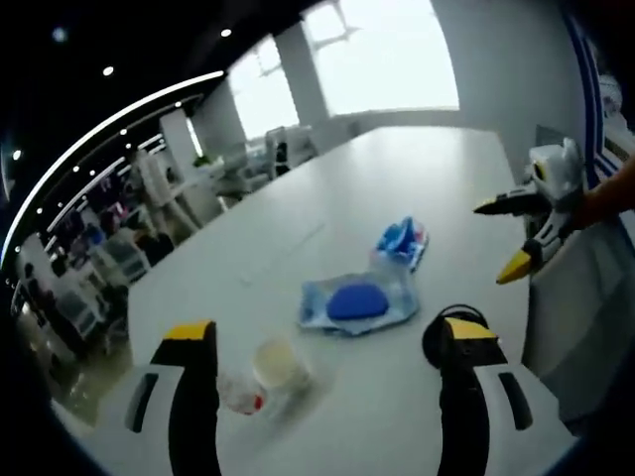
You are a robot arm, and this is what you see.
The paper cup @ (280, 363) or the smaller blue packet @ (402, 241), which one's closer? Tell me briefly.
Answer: Going with the paper cup.
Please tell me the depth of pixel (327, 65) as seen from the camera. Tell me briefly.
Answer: Looks like 213.9 cm.
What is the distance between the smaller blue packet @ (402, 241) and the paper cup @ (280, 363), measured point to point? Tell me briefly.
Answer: ~32.6 cm
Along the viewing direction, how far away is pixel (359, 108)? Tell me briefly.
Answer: 234.1 cm from the camera.
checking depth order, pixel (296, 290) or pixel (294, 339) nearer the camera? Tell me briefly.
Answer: Pixel (294, 339), I think.
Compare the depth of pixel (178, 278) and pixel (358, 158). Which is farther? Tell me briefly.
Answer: Pixel (358, 158) sits farther back.
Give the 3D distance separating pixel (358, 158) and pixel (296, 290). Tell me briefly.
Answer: That's roughly 89.9 cm.
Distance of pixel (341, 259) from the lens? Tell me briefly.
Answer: Roughly 48.8 cm from the viewpoint.
